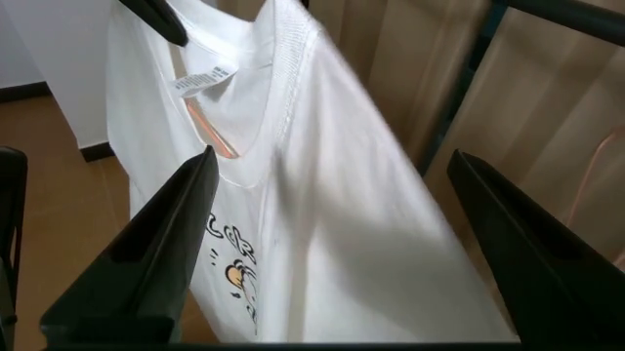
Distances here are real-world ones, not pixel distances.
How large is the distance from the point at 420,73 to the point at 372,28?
0.556ft

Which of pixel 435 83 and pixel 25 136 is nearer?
pixel 435 83

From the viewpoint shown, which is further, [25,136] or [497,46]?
[25,136]

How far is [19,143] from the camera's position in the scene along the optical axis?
172.6 centimetres

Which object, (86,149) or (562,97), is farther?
(86,149)

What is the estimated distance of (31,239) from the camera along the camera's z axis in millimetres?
1332

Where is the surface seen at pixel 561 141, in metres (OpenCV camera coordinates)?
(0.418, -0.058, 0.517)

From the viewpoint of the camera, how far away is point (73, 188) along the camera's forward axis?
5.130 feet

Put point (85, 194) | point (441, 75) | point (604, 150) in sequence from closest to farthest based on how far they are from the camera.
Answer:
point (604, 150) < point (441, 75) < point (85, 194)

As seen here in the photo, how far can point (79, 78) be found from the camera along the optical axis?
4.607 ft

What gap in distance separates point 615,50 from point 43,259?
1.81 meters

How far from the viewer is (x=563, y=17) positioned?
446 millimetres

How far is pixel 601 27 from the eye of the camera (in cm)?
42.1

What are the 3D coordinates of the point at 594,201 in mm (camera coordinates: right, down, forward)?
(487, 42, 531)

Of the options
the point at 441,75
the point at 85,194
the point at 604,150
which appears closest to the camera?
the point at 604,150

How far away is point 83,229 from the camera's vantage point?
140.3 centimetres

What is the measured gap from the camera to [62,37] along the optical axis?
127.7cm

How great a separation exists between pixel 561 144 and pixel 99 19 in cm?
162.5

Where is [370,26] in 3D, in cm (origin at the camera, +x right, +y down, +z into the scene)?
(14.9, -37.2, 77.5)

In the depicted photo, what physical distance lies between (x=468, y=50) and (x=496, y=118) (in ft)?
0.49

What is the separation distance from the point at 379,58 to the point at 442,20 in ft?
0.62

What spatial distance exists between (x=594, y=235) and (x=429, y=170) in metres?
0.34

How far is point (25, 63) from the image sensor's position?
70.46 inches
